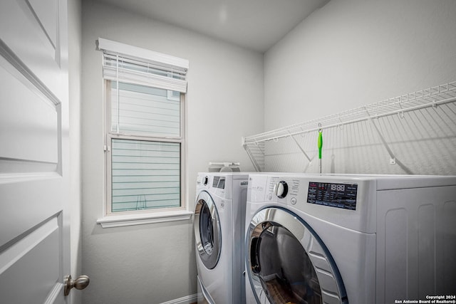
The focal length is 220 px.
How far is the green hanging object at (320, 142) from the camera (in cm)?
160.1
